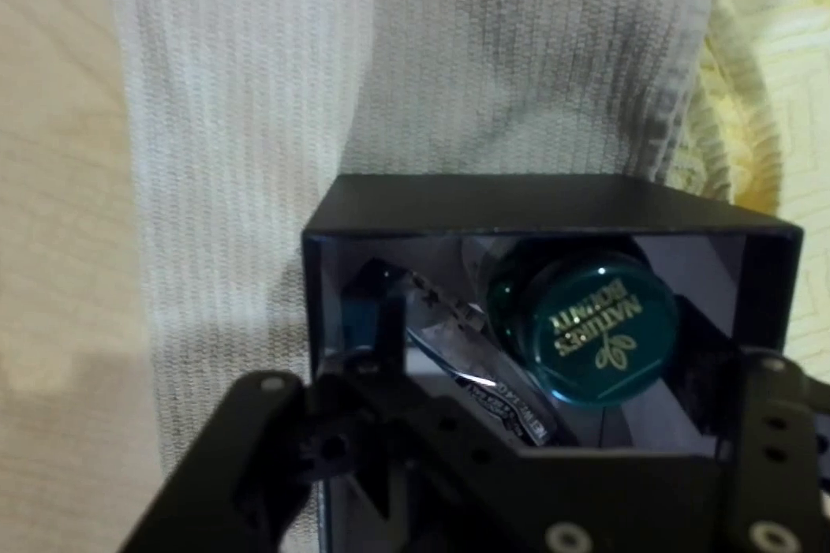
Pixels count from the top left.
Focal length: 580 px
### Would the gripper, opening to 70 millimeters, be too small for the glossy green cap at x=599, y=329?
no

### Toward which side of the image, left or right, must the bottle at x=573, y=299 move to be horizontally centred?
left

### camera frame: the location of the bottle at x=573, y=299 relative to the glossy green cap at x=599, y=329, as left/right, up/down, forward/back distances? I need it in millimetres. No need to be exact. Count left and up and forward as positive.
7, 7, -1

